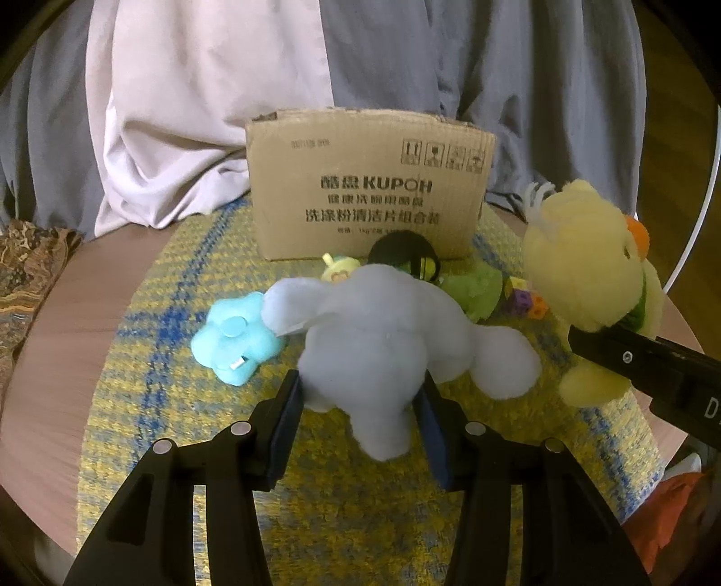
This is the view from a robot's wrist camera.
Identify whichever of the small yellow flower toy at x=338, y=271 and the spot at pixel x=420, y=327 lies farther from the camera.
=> small yellow flower toy at x=338, y=271
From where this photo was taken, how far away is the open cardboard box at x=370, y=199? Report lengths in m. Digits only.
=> 0.243
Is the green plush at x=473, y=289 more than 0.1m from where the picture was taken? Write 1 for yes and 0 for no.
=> 1
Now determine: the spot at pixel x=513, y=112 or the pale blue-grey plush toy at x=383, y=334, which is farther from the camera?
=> spot at pixel x=513, y=112
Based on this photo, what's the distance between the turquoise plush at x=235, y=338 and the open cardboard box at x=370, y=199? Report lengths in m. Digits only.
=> 0.168
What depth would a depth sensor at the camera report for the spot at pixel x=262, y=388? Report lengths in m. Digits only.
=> 0.184
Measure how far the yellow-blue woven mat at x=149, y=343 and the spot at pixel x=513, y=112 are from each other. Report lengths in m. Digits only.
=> 0.631
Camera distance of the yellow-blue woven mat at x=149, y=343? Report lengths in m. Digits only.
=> 0.203
